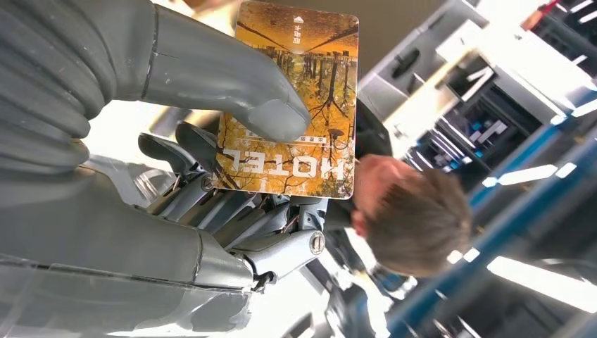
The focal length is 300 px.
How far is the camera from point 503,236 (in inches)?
135.62

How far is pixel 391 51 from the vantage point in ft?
1.089
